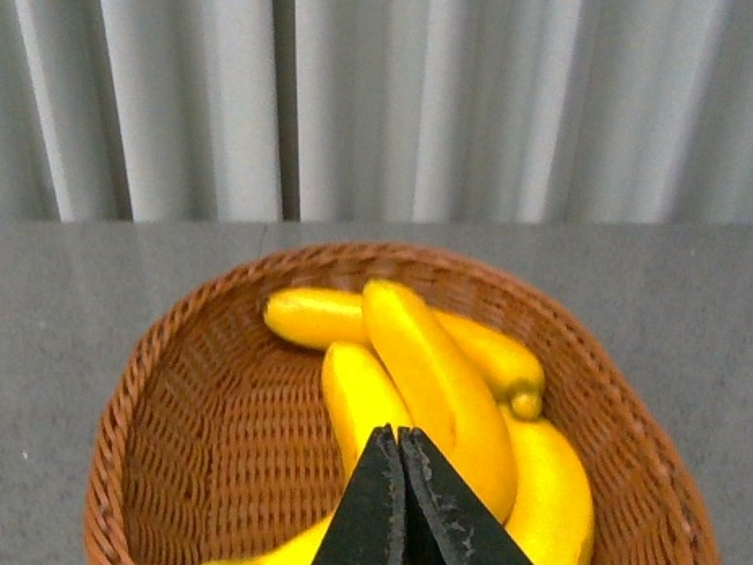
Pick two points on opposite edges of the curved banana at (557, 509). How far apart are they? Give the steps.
Real size: about 3.5 cm
Edge pixels: (513, 509), (593, 509)
Size in pixels = 593 - 513 = 80 px
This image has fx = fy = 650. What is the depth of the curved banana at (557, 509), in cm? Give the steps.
Depth = focal length * real size / size in pixels = 650 * 3.5 / 80 = 28.4 cm
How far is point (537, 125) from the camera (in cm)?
63.3
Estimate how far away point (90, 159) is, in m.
0.66
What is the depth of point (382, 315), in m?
0.38
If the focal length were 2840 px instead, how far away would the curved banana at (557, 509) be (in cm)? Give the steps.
Depth = focal length * real size / size in pixels = 2840 * 3.5 / 80 = 124.2 cm
